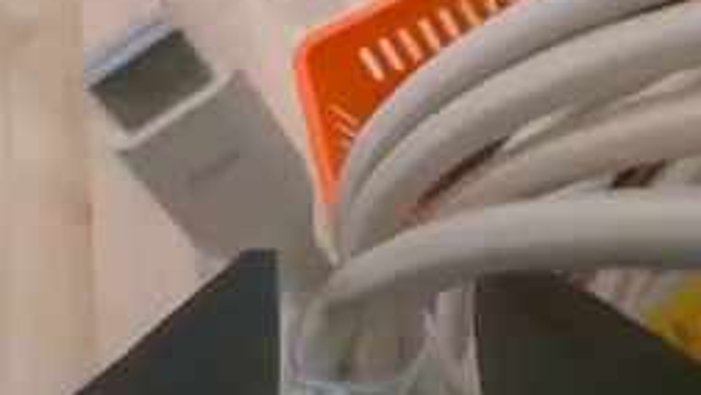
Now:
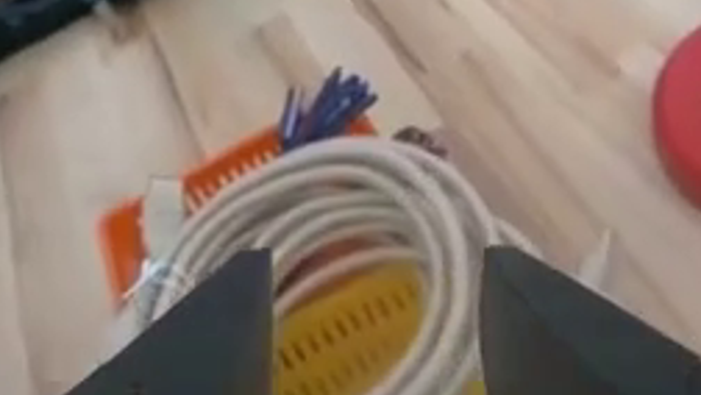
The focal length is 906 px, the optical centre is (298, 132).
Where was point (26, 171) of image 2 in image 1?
out of view
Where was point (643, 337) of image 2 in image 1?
on the gripper
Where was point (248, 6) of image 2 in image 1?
out of view
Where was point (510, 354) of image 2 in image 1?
on the gripper
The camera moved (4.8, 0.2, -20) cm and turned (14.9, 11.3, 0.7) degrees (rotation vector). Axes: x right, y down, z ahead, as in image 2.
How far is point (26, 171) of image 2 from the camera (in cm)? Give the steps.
Match in image 1: out of view, so can't triangulate
Estimated depth ≈ 63.1 cm
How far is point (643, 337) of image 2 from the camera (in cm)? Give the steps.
Match in image 1: it moves with the camera, so can't triangulate
Estimated depth ≈ 8.0 cm
